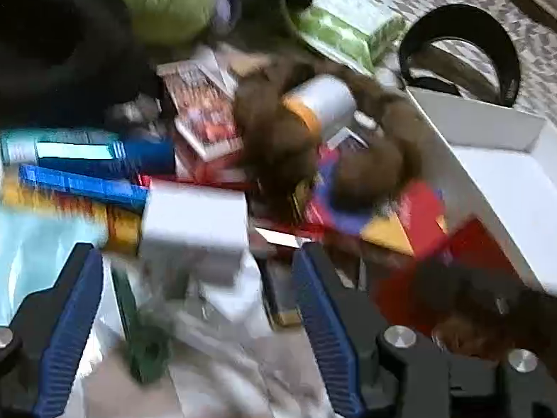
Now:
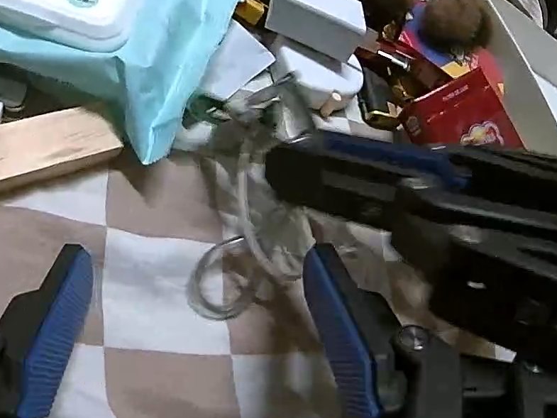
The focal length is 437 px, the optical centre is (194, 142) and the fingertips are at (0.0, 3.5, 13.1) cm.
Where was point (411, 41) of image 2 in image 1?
[321, 215]
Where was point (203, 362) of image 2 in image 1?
out of view
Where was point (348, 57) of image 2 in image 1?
[240, 263]
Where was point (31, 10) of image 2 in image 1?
out of view
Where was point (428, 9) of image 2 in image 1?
[338, 168]
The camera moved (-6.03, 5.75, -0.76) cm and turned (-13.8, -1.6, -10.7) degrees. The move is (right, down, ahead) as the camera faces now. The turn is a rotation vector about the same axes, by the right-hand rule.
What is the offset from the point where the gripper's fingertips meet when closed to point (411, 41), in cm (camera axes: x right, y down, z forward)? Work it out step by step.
Match in image 1: (321, 215)
Lens distortion: too large to triangulate
Estimated depth ≈ 23.6 cm
Right of the camera ≈ 13.1 cm
Down from the camera ≈ -6.1 cm
Offset = (right, down, depth) − fingertips = (13.1, -6.1, 23.6) − (0.0, 3.5, 13.1) = (13.1, -9.6, 10.5) cm
Would closing now pinch that exact spot? no
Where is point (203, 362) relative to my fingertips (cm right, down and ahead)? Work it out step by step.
Match in image 1: out of view, so can't triangulate
Estimated depth ≈ 11.9 cm
Right of the camera ≈ 0.3 cm
Down from the camera ≈ 6.6 cm
Offset = (right, down, depth) − fingertips = (0.3, 6.6, 11.9) − (0.0, 3.5, 13.1) = (0.3, 3.1, -1.2) cm
Would closing now pinch that exact spot? no
